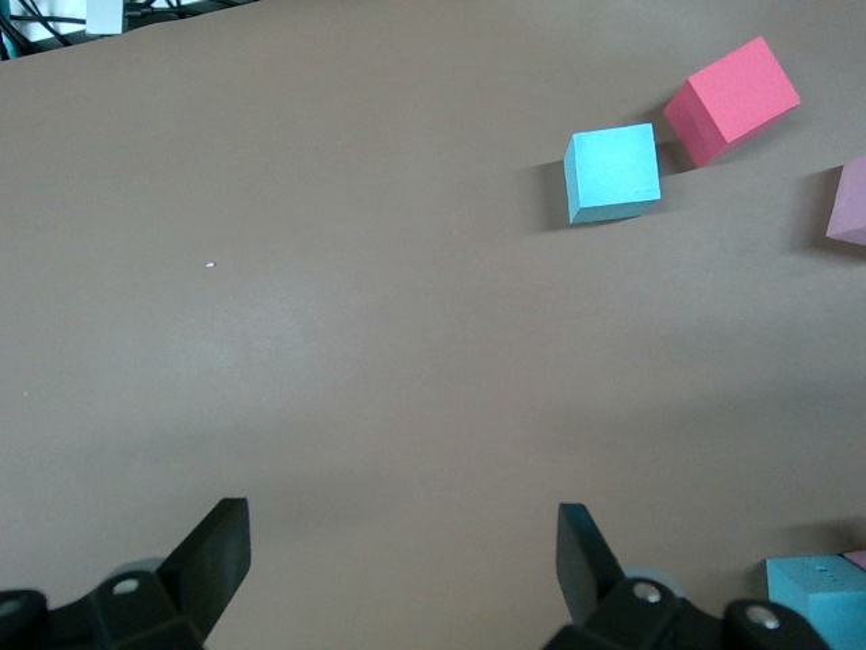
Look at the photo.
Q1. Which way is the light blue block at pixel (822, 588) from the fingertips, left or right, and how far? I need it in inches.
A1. 12 inches right

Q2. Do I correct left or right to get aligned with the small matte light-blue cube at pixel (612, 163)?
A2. right

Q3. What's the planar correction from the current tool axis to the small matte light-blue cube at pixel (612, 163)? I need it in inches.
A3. 6 inches right / 7 inches up

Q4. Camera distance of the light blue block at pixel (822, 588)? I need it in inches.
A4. 15 inches

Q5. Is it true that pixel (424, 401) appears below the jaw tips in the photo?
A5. no

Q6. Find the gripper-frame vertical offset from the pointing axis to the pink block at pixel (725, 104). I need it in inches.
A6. 8 inches up

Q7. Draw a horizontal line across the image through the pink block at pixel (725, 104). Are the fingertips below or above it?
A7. below

